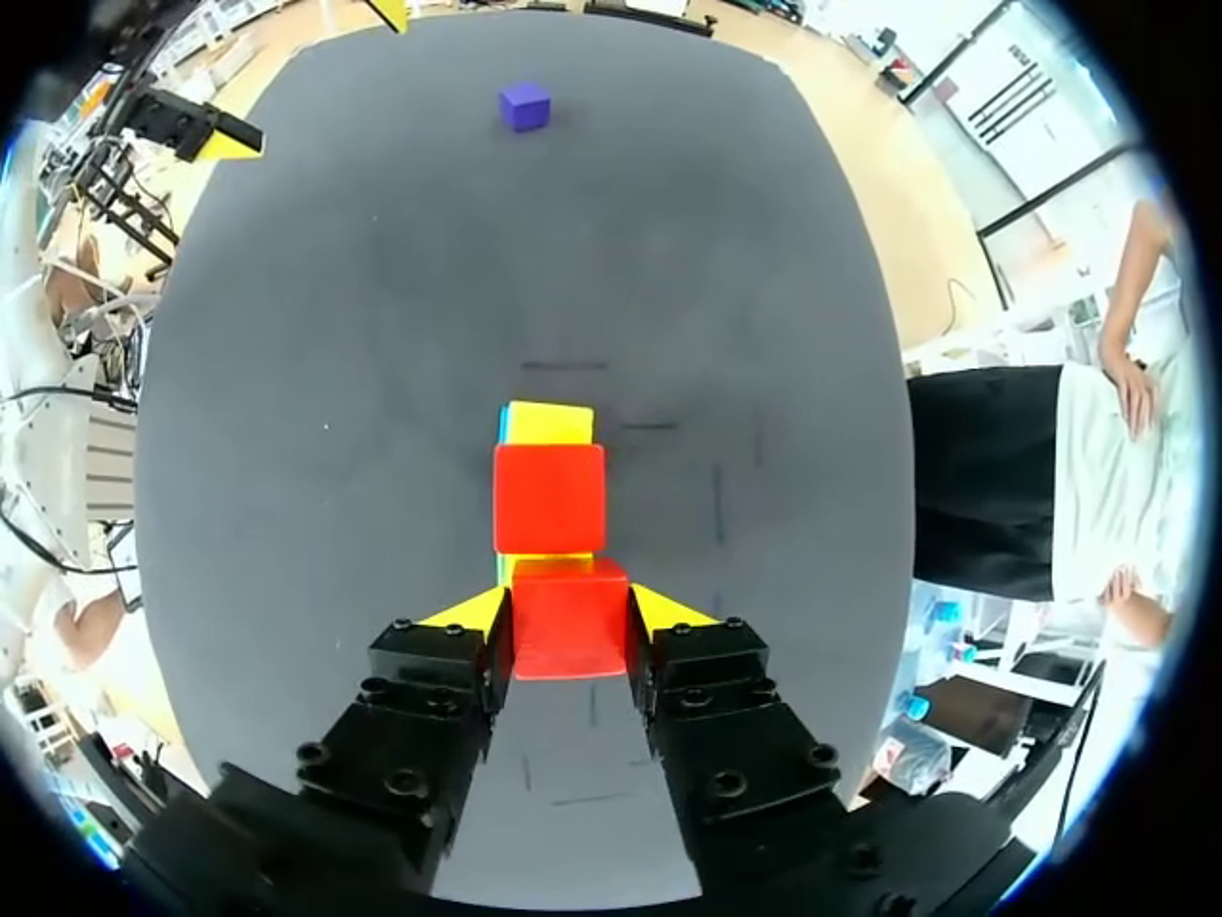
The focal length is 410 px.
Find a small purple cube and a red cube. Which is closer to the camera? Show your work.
Small purple cube: at (524, 104), depth ≈ 21.9 cm
Red cube: at (548, 488), depth ≈ 10.8 cm
Depths: 10.8 < 21.9
Closer: red cube
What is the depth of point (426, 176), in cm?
23.4
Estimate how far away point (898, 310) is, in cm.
123.1
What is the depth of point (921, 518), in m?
0.471
